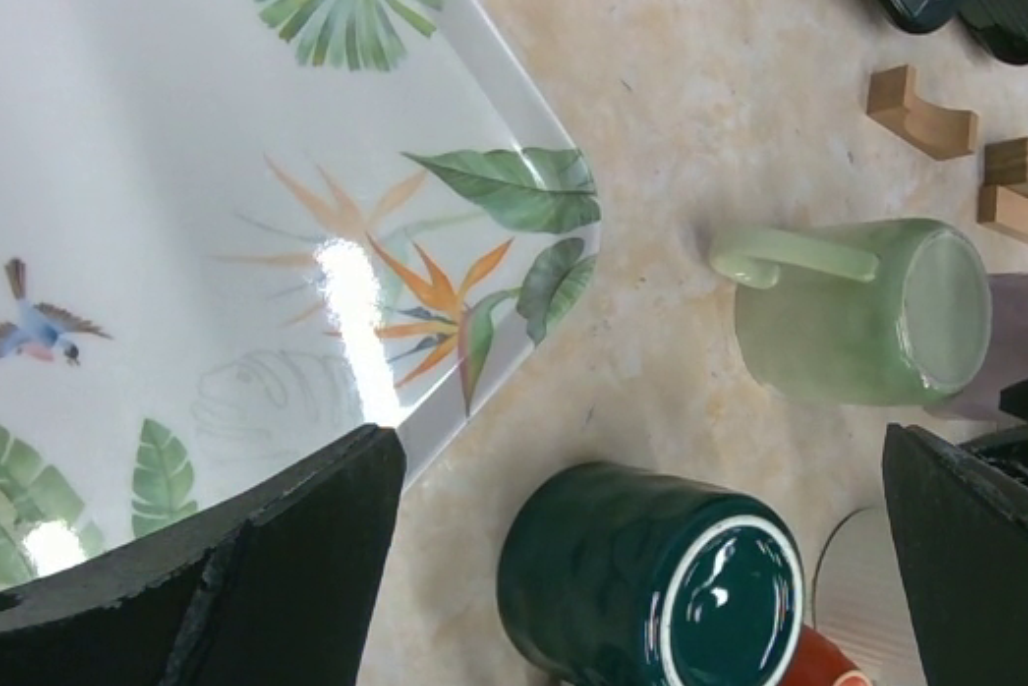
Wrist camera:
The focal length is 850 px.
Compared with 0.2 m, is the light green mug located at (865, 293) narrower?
yes
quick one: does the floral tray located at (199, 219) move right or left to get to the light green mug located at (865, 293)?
right
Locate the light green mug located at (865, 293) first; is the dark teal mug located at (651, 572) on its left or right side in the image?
left
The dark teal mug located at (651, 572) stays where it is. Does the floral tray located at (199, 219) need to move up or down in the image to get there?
down
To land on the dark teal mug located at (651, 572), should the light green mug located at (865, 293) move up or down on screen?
down
